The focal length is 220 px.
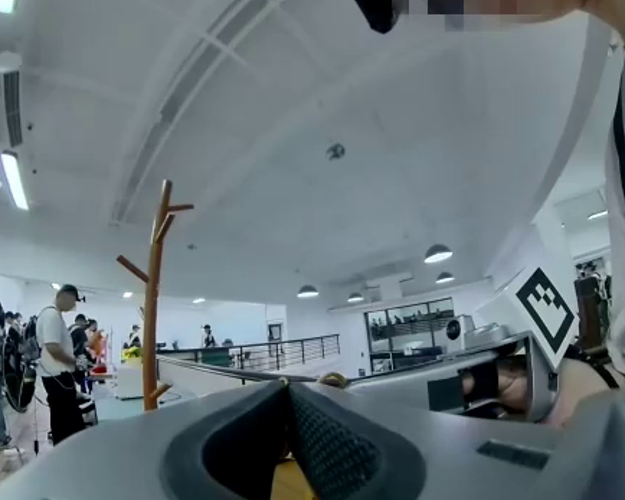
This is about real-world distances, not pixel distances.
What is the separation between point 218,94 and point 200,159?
38.94 inches

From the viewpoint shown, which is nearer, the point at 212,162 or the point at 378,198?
the point at 212,162

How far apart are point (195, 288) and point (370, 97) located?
481.9cm

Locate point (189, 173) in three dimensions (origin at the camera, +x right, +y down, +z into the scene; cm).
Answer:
(-177.4, -117.3, 284.3)

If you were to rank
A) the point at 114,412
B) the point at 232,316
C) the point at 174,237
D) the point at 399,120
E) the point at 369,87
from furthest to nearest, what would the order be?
the point at 232,316 > the point at 174,237 > the point at 399,120 > the point at 369,87 > the point at 114,412

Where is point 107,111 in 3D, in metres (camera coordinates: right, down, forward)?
(-2.057, -1.548, 1.506)

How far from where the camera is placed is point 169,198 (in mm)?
538

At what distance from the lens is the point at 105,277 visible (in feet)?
9.785

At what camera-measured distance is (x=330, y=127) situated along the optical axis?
8.639 ft

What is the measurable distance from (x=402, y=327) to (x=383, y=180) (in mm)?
5086

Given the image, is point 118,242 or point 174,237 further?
point 174,237

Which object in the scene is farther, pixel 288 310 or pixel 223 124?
pixel 288 310

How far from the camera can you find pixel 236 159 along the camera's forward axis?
112.43 inches

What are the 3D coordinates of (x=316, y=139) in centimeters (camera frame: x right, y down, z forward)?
(7.1, -146.5, 276.4)

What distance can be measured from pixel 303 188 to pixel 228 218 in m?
1.575

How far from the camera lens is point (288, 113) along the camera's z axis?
2.384 meters

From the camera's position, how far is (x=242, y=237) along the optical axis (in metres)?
4.687

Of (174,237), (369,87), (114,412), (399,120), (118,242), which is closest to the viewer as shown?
(114,412)

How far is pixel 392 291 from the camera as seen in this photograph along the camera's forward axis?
640.5 cm

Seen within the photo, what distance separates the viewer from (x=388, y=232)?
16.423 ft

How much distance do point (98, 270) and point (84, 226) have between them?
0.863 metres

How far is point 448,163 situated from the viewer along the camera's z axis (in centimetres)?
320.1

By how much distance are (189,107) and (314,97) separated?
1.391m
